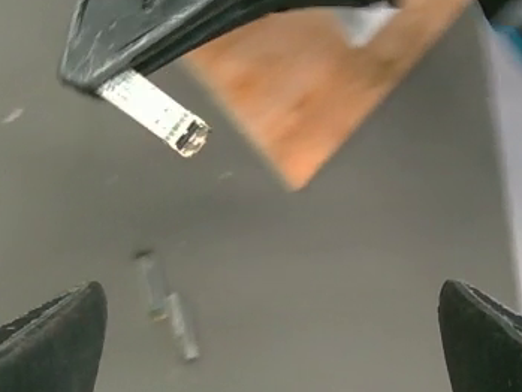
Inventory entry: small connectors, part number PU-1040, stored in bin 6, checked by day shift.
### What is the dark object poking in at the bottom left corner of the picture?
a gripper finger

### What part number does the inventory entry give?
PU-1040

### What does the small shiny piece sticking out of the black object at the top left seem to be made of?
metal

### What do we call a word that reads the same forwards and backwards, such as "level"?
A word that reads the same in both directions is called a palindrome.

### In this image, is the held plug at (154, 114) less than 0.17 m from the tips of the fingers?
yes

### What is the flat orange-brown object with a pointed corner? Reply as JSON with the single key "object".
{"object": "board"}

